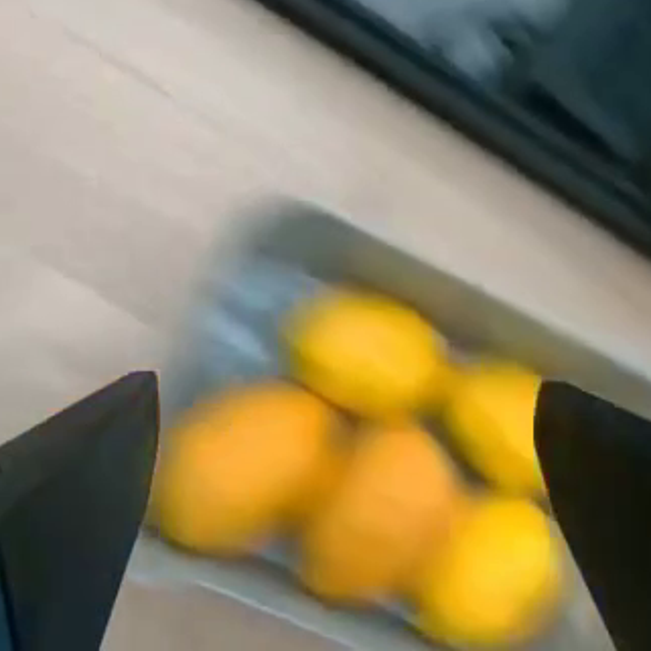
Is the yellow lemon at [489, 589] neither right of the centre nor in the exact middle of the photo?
no
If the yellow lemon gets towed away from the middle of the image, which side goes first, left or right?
right
